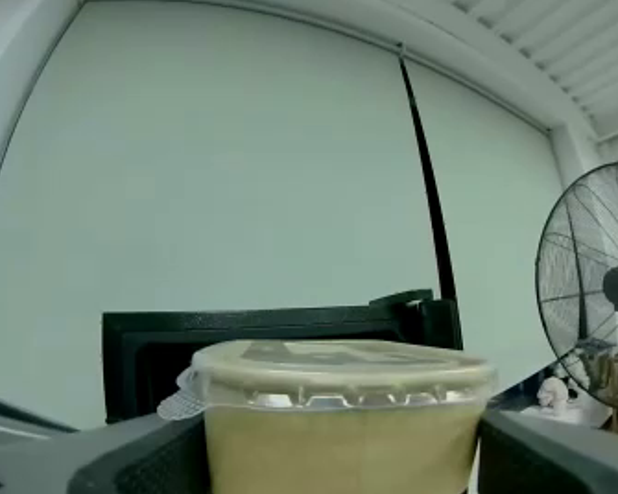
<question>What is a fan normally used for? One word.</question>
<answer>Cooling</answer>
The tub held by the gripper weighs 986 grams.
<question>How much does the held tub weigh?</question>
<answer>The held tub weighs 986 grams.</answer>
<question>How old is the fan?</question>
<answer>Can't tell from the photo.</answer>
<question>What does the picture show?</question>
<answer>A gripper holds a lidded plastic tub in front of a black box-like object, with pale blinds or panels behind and a fan on the right.</answer>
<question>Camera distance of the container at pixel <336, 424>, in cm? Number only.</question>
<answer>5.8</answer>
